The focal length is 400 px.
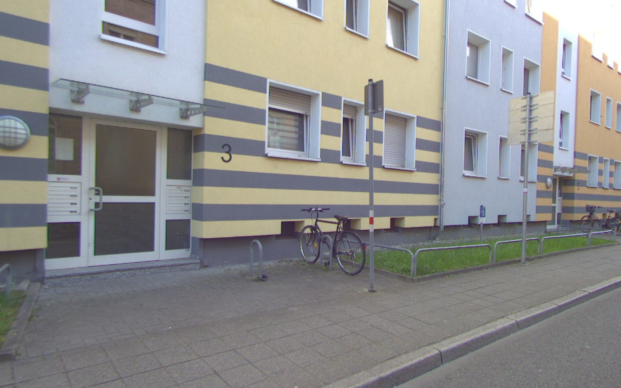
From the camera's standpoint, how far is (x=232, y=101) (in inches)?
271

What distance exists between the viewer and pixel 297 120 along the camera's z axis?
8.51 meters

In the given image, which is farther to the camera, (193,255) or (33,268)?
(193,255)

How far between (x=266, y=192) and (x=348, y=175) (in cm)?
210

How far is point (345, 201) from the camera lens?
8615mm

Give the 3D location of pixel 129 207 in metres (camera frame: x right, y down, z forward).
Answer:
(-2.82, 0.21, 6.35)

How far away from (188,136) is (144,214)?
146 cm

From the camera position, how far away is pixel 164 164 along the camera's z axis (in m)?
6.65

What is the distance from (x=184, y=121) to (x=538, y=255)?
7.90 m

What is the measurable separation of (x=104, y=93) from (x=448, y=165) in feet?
28.2

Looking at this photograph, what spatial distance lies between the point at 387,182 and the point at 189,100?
5230 mm

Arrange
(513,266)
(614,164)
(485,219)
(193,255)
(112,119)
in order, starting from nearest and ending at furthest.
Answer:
(112,119) < (193,255) < (513,266) < (485,219) < (614,164)

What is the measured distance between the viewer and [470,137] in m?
12.7

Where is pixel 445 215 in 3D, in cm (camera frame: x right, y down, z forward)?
(378, 57, 1098)

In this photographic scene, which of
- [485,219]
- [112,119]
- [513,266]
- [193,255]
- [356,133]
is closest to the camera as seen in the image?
[112,119]

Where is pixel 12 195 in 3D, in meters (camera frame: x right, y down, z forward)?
(-3.67, 0.02, 5.09)

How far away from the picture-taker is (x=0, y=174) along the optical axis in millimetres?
4993

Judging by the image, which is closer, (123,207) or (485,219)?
(123,207)

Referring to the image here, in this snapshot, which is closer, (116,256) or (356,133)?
(116,256)

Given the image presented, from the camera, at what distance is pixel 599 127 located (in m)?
17.3

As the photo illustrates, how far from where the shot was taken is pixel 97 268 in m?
5.82

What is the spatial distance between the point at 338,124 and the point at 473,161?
6.21 m

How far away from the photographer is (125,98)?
19.4 ft
